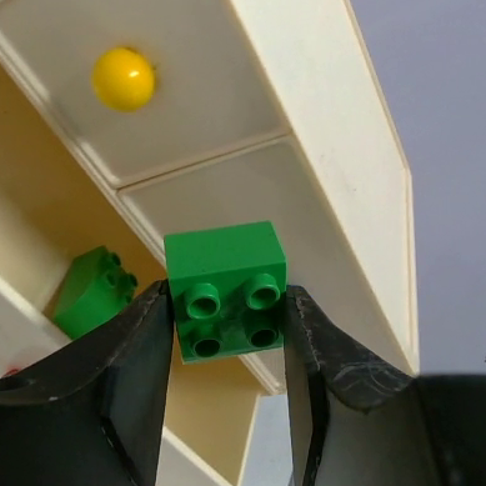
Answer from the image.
If y counts upward from the bottom of the image, does max(y of the yellow knob, y of the smaller green lego at <96, 290>) equal the y of the yellow knob? -> yes
A time-of-flight sensor at the camera times light round trips. Which gives the shorter round trip: the yellow knob or the smaller green lego at <96, 290>? -> the yellow knob
Sorting the image centre and the yellow knob by x descending, which comes first, the object or the centre? -> the centre
Suppose a robot must pull the smaller green lego at <96, 290>, not push it, so it ends up further off-centre in the image. Which side of the smaller green lego at <96, 290> should the gripper hold, left or right? -> left
Mirror this picture across its horizontal midline: is the smaller green lego at <96, 290> now left or right of centre? -> left
